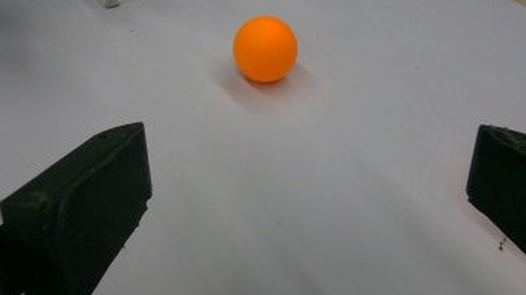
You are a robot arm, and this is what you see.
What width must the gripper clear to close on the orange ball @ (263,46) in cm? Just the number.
3.8
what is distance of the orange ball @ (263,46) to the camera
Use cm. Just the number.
18.9
